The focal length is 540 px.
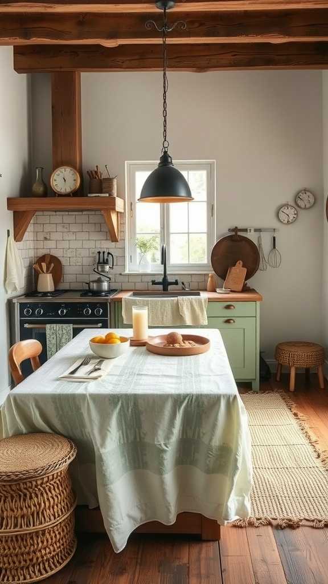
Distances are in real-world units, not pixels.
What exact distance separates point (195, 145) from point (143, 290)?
1547 millimetres

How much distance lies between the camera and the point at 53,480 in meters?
2.24

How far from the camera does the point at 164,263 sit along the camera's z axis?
527 cm

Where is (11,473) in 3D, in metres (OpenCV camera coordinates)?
(-0.60, 0.71, 2.12)

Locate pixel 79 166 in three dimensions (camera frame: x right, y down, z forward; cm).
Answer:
(-81, -120, 524)

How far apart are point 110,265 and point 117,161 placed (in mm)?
1055

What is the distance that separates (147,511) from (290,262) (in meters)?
3.62

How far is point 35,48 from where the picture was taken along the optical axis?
190 inches

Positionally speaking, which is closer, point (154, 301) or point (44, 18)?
point (44, 18)

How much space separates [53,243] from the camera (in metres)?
5.57

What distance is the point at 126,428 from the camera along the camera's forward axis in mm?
2357

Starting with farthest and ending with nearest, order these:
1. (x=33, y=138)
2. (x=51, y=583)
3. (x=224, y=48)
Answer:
(x=33, y=138), (x=224, y=48), (x=51, y=583)

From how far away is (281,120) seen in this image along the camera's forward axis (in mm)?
5391

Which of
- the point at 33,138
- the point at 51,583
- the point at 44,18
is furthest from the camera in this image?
the point at 33,138

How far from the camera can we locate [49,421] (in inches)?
94.7

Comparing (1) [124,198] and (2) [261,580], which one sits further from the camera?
(1) [124,198]

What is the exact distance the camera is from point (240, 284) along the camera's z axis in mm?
5305

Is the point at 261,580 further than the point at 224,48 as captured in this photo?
No

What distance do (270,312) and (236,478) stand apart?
3439 mm

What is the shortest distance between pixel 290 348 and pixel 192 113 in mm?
2498

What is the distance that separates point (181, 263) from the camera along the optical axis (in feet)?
18.5

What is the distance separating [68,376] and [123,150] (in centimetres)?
347

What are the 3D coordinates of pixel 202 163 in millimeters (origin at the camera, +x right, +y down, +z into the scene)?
(391, -1301, 5535)
